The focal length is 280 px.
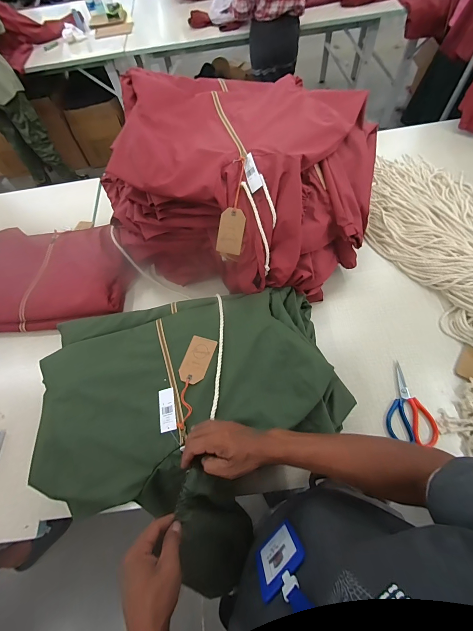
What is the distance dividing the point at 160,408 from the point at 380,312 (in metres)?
0.62

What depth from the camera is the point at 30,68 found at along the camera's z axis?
5.637ft

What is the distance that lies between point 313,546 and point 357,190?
72.5 cm

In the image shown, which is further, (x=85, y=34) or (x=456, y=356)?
(x=85, y=34)

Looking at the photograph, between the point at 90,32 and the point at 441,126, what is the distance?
7.223 ft

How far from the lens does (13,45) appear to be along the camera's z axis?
1758 millimetres

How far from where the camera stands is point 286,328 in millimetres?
606

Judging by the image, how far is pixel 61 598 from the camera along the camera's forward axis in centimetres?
128.6

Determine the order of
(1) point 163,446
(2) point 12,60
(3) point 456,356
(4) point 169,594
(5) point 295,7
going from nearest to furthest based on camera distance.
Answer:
(4) point 169,594 < (1) point 163,446 < (3) point 456,356 < (5) point 295,7 < (2) point 12,60

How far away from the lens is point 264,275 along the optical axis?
667 mm

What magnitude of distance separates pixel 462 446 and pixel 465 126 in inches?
44.96

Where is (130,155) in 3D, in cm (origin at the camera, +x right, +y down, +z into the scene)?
(-23.7, -35.7, 62.9)

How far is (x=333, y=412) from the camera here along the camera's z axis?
56.4cm

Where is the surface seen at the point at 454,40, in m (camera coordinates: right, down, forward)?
(1.015, -1.281, 1.308)

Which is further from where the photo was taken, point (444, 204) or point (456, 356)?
point (444, 204)

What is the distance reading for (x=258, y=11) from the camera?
4.900 ft

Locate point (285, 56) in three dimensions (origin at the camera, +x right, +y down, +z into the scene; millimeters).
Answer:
(292, -1548, 1677)

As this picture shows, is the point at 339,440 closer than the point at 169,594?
No

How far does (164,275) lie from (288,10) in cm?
169.6

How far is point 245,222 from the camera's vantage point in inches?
25.10

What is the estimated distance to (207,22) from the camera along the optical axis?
1762 mm

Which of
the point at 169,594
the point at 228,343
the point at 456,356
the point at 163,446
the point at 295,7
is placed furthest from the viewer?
the point at 295,7

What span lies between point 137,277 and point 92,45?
2.04 meters
